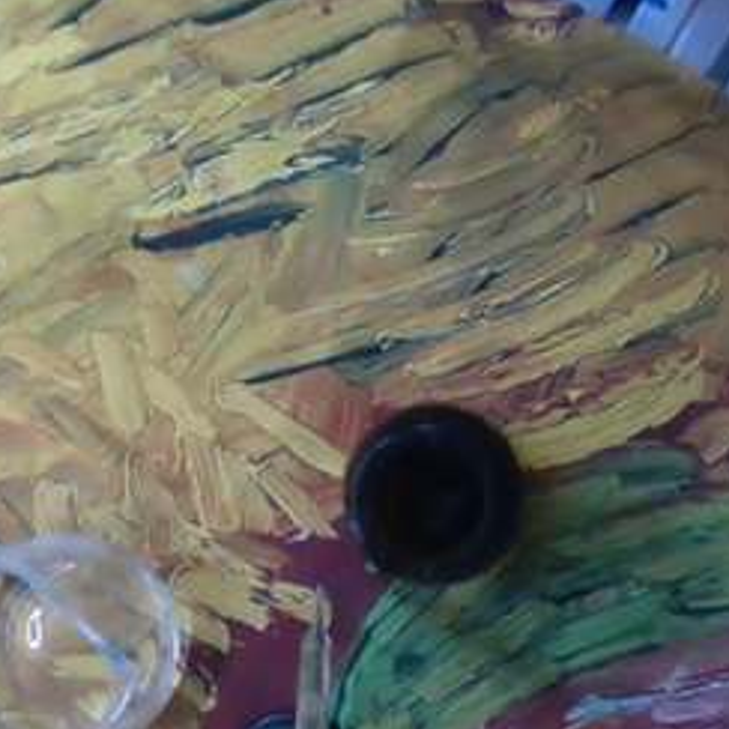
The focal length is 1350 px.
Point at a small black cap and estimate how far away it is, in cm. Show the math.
Location: (431, 479)
Endpoints: (434, 407), (434, 584)
Apparent size = 584 - 407 = 177 px
Real size: about 5.1 cm
Depth = focal length * real size / apparent size = 1350 * 5.1 / 177 = 38.9 cm
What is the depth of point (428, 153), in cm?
47.2
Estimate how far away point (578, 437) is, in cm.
46.7
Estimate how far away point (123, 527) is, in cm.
48.7
